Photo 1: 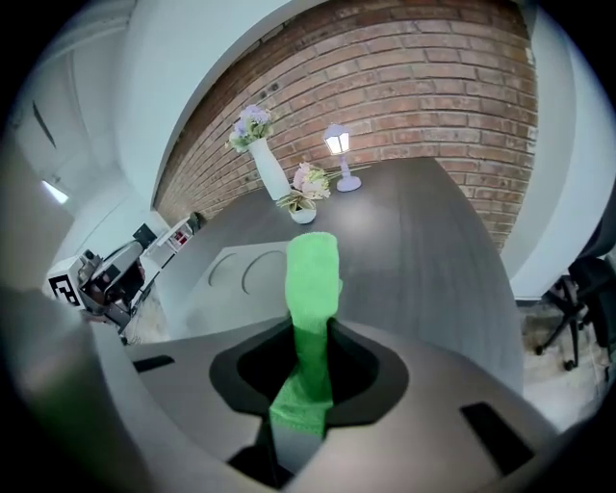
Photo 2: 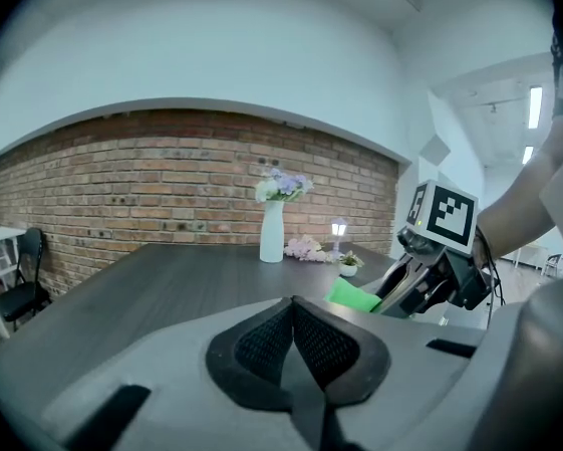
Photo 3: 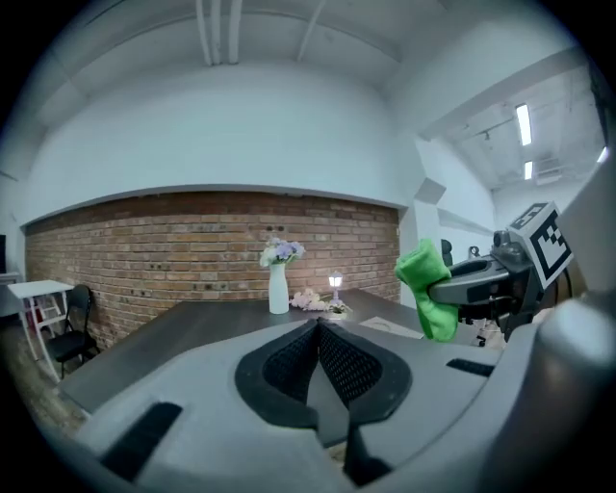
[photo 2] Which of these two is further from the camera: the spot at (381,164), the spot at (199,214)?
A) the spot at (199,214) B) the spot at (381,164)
B
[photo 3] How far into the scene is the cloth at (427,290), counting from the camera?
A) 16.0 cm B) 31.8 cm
A
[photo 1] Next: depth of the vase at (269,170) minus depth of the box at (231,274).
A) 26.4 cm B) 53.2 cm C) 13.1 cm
A
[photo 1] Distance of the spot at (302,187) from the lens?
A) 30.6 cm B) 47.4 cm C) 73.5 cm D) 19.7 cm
B
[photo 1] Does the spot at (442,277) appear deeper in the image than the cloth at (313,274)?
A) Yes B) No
A
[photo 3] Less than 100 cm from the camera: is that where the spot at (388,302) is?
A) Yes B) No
A
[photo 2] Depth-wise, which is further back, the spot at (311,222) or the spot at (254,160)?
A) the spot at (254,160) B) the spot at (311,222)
B
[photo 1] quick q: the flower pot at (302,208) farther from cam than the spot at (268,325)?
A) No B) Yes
B
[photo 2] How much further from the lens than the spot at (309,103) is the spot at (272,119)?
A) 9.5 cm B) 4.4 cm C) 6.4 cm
A
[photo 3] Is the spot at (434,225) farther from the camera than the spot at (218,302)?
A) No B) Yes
B
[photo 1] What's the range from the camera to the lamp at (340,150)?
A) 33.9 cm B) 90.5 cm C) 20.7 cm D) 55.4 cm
A
